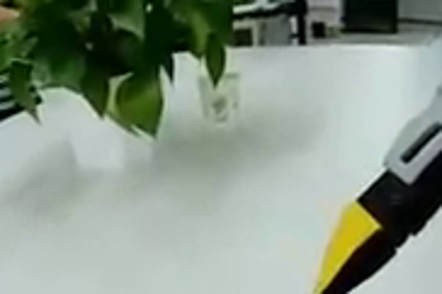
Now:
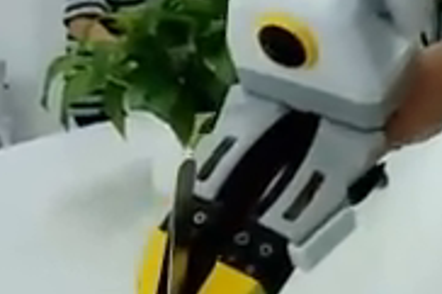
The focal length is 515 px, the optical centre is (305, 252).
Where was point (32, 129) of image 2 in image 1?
out of view
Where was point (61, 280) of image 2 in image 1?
out of view
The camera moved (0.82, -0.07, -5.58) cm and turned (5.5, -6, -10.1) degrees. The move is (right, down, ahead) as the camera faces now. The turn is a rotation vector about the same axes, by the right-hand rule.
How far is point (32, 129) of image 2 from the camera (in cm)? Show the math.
In image 1: out of view, so can't triangulate
Depth by eye ≈ 282.4 cm
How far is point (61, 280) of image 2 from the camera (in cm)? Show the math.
In image 1: out of view, so can't triangulate
Depth by eye ≈ 48.6 cm
